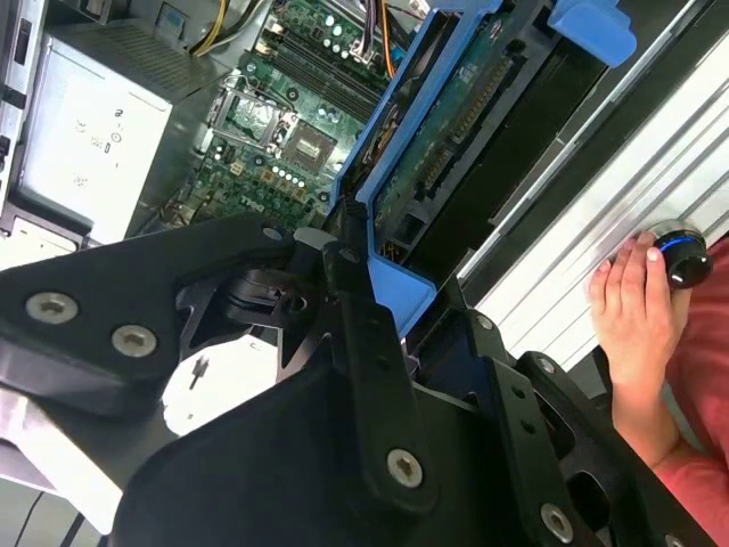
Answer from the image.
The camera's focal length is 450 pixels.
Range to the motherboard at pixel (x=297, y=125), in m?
Approximately 0.43m

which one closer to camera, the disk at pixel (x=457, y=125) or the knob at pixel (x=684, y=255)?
The disk

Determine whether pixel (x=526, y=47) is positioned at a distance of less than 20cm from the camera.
Yes

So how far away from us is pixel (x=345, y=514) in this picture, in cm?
Approximately 6cm

